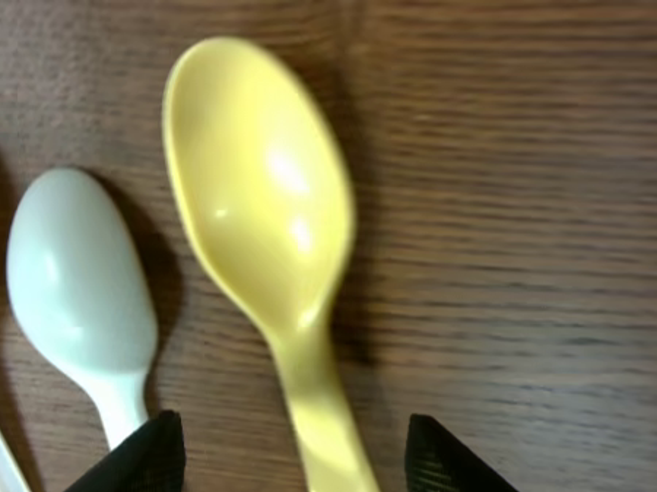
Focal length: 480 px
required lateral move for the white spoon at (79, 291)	left
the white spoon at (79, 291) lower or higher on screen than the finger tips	higher
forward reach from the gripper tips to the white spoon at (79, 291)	18 mm
